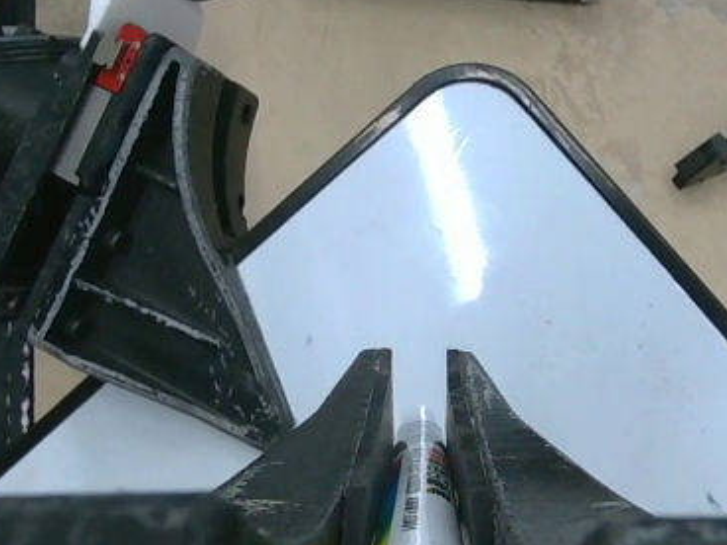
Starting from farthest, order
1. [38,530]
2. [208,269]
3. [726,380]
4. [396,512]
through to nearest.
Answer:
[208,269] > [726,380] > [396,512] > [38,530]

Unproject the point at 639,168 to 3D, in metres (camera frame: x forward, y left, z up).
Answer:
(0.460, -0.167, 0.063)

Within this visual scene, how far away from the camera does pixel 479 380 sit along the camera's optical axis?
0.422 ft

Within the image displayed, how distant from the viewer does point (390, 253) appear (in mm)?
243

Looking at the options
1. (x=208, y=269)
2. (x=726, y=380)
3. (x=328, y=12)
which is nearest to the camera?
(x=726, y=380)

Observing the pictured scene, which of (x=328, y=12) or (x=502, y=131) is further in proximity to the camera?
(x=328, y=12)

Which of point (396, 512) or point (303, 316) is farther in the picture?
point (303, 316)

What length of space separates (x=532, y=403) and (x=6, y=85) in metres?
0.18

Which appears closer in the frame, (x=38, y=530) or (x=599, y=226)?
(x=38, y=530)

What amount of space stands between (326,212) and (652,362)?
110mm

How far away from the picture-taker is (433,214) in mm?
240

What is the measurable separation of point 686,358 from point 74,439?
199mm

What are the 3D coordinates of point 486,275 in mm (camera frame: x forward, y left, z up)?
(235, -38, -1)

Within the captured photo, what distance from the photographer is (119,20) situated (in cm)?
23.4

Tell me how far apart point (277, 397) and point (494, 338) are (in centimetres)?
7.0

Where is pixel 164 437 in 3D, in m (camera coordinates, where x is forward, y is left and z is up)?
(0.260, 0.065, -0.054)

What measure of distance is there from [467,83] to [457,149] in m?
0.02

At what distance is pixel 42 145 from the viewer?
0.760 ft

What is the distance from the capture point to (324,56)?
0.51m

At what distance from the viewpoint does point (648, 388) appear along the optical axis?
8.73 inches

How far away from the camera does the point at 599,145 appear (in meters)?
0.47

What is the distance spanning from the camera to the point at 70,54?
242mm

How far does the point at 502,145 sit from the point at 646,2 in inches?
13.75
